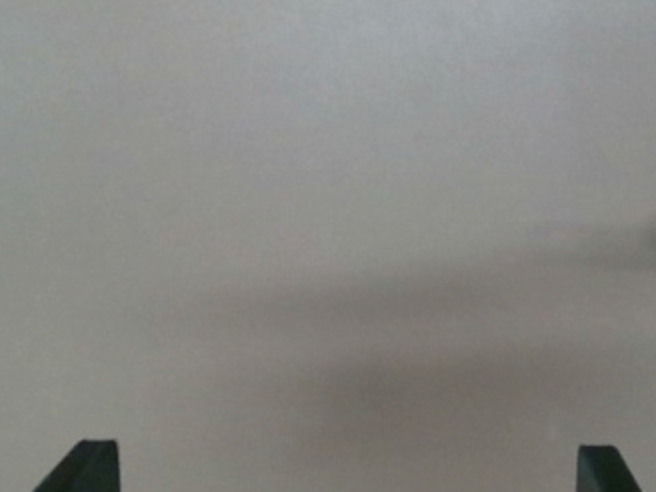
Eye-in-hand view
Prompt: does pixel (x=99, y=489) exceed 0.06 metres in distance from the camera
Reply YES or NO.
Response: YES

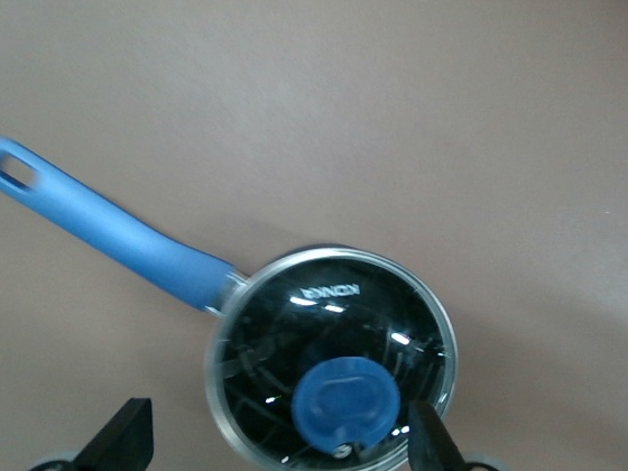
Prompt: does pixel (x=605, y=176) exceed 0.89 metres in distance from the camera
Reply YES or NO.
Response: NO

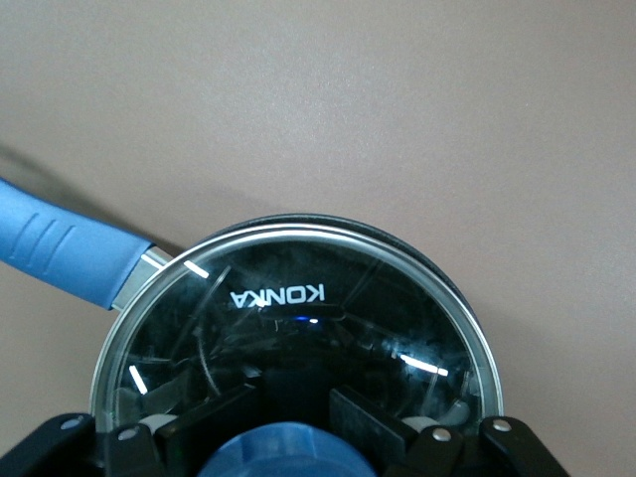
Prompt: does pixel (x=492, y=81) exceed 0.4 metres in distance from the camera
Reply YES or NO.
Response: NO

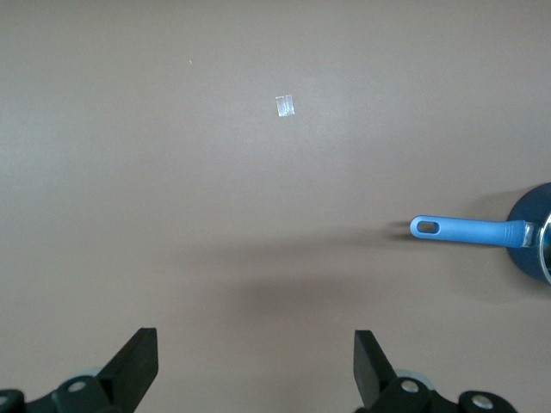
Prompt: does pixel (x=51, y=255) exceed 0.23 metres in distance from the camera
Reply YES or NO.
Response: YES

